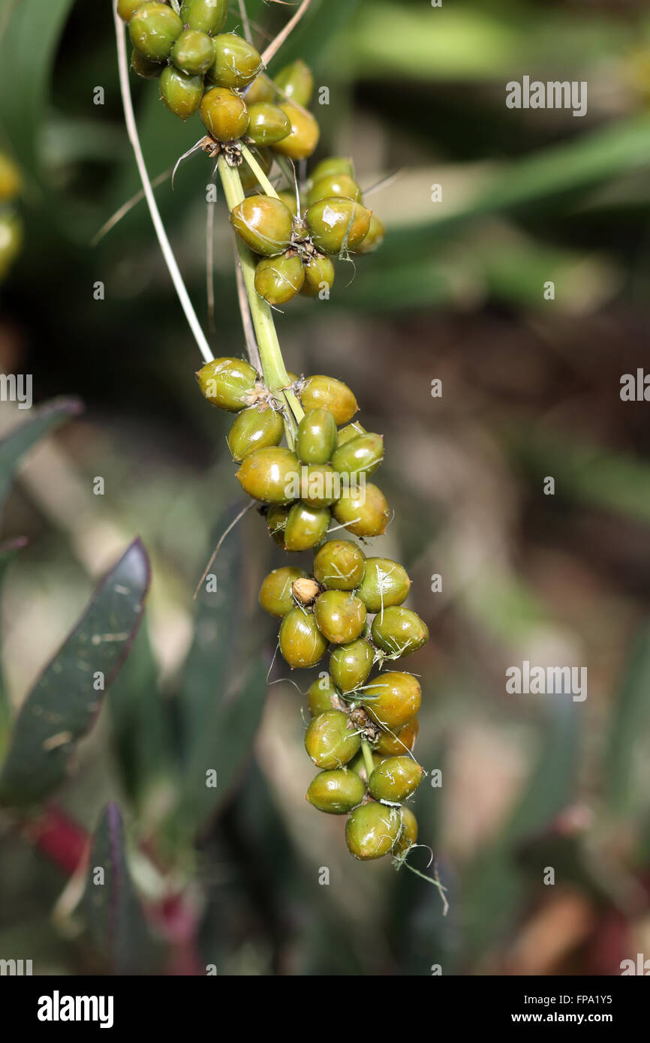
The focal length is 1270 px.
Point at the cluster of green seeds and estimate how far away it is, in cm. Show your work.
Position in the image: (335, 596)
Edges: (251, 366), (393, 855)
Apparent size = sqrt((393 - 251)^2 + (855 - 366)^2) = 509 px
Physical size: about 4.8 cm
Distance from the camera = focal length * physical size / apparent size = 1270 * 4.8 / 509 = 12.0 cm
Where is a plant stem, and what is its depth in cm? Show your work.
Position in the image: (150, 194)
Edges: (112, 7), (206, 360)
Apparent size = sqrt((206 - 112)^2 + (360 - 7)^2) = 365 px
Physical size: about 4.0 cm
Distance from the camera = focal length * physical size / apparent size = 1270 * 4.0 / 365 = 13.9 cm
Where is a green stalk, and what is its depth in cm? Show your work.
Position in the image: (261, 312)
Edges: (221, 155), (292, 446)
Apparent size = sqrt((292 - 221)^2 + (446 - 155)^2) = 300 px
Physical size: about 2.9 cm
Distance from the camera = focal length * physical size / apparent size = 1270 * 2.9 / 300 = 12.3 cm
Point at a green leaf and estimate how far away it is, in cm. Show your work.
Position in the image: (114, 903)
Edges: (103, 810), (126, 973)
Apparent size = sqrt((126 - 103)^2 + (973 - 810)^2) = 165 px
Physical size: about 2.0 cm
Distance from the camera = focal length * physical size / apparent size = 1270 * 2.0 / 165 = 15.4 cm
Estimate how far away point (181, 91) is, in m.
0.125
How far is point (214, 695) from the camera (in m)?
0.185
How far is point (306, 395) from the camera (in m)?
0.123
